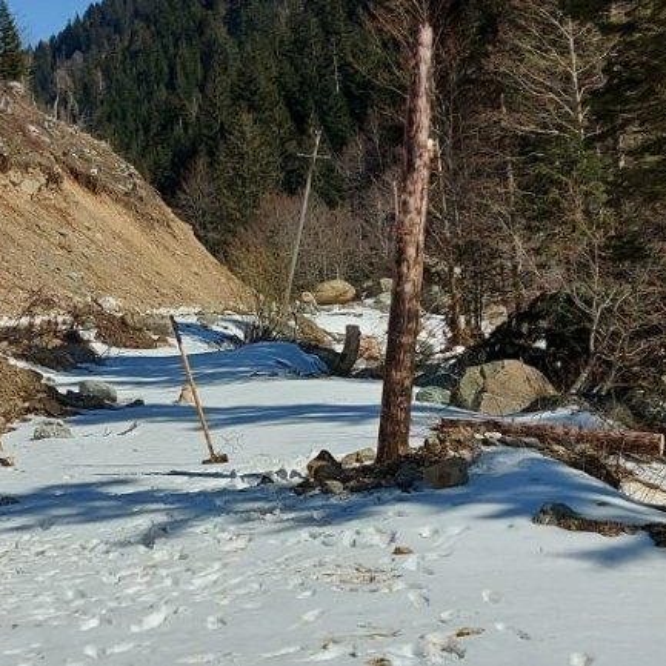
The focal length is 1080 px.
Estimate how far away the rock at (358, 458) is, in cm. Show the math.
Opposite edges: (340, 461), (375, 454)
True span: about 37.0 cm
Span in the image = sqrt((375 - 340)^2 + (461 - 454)^2) = 36 px
Distance = focal length * true span / span in the image = 1080 * 37.0 / 36 = 1110.0 cm
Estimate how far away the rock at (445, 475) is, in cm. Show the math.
Opposite edges: (422, 475), (468, 470)
True span: about 37.7 cm
Span in the image = sqrt((468 - 422)^2 + (475 - 470)^2) = 46 px
Distance = focal length * true span / span in the image = 1080 * 37.7 / 46 = 885.1 cm
